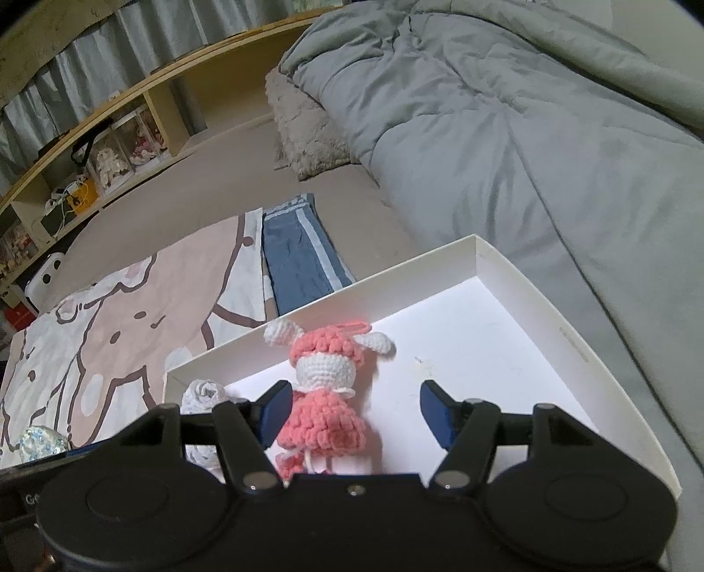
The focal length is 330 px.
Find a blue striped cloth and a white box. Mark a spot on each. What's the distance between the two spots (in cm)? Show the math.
Blue striped cloth: at (306, 269), depth ≈ 37.9 cm
White box: at (467, 324), depth ≈ 27.4 cm
Gap in the image plane ≈ 16.7 cm
Depth gap = 37.9 - 27.4 = 10.5 cm
Straight-line distance = √(gap in the image plane² + depth gap²) = √(16.7² + 10.5²) = 19.7 cm
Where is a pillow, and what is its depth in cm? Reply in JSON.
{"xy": [313, 145], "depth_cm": 57.1}
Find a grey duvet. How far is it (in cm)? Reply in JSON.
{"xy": [482, 112], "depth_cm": 33.7}
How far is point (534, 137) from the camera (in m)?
0.253
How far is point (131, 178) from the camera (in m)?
0.850
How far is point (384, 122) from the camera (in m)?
0.411
